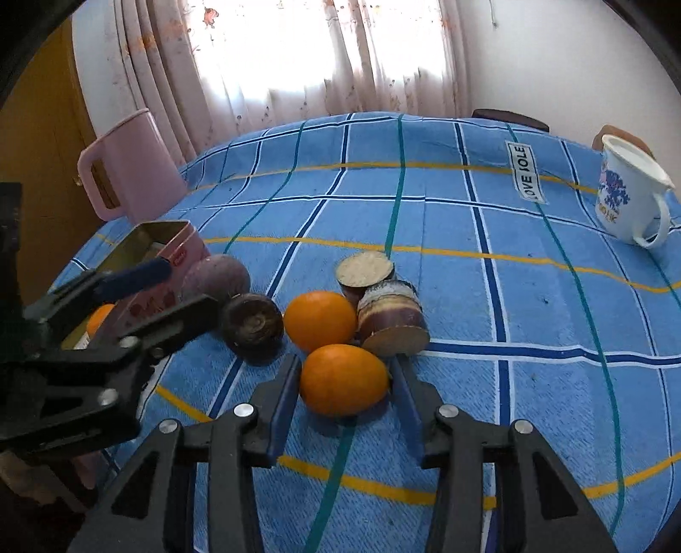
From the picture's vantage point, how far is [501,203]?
0.702 ft

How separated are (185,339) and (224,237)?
0.187 m

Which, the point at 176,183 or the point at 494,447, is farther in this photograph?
the point at 176,183

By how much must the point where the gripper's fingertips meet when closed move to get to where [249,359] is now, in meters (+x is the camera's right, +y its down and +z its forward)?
(-0.058, 0.004, 0.020)

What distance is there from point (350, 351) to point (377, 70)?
63.91 inches

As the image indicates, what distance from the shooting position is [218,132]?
83.4cm

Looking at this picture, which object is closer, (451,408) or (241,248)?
(451,408)

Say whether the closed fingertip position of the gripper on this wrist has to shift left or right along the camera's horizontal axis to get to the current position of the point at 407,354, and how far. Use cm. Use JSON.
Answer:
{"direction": "right", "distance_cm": 3.1}

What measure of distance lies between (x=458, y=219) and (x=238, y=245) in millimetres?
205

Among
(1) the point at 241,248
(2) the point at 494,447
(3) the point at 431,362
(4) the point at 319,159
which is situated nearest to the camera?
(2) the point at 494,447

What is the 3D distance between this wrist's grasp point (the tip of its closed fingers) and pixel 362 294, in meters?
0.038

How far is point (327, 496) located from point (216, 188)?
44.8 cm

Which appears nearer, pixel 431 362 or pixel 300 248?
pixel 431 362

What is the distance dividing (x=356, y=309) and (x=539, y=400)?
0.367 ft

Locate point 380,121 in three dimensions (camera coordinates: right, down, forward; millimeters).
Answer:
(51, -232, 295)

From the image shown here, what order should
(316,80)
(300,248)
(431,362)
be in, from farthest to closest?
(316,80) > (300,248) > (431,362)

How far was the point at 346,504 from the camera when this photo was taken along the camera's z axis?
87mm

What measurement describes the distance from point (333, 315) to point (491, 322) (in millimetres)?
91

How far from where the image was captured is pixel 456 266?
0.168 m

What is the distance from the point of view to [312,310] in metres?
0.128

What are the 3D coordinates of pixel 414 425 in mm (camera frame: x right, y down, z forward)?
(23, 43, 75)

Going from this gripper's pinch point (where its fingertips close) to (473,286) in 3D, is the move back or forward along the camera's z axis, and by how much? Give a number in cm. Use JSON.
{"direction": "forward", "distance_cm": 2.4}

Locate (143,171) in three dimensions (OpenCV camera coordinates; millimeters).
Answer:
(-359, -219, 330)

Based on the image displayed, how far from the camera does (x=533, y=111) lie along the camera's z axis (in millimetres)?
1302

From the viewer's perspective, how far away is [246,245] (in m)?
0.234

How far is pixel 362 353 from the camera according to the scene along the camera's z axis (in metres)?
0.110

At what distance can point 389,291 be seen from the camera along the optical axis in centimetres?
12.7
